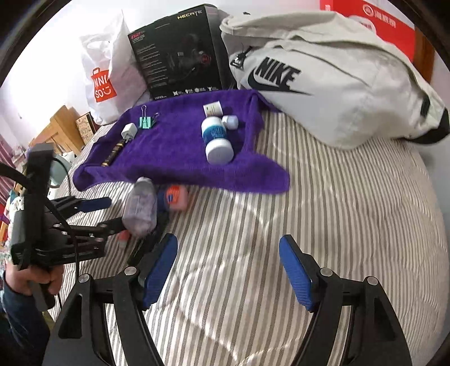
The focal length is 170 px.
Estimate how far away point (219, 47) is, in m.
0.284
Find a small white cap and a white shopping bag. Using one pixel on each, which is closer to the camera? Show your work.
Small white cap: at (219, 150), depth ~ 21.3 cm
White shopping bag: at (114, 84), depth ~ 30.8 cm
Compare the depths: 21.3 < 30.8
Closer: small white cap
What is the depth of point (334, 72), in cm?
14.8
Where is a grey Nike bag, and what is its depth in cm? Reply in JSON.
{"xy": [346, 84], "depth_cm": 14.2}
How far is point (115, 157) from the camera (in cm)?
30.5
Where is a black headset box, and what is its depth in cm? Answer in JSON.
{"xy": [180, 52], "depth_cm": 29.0}
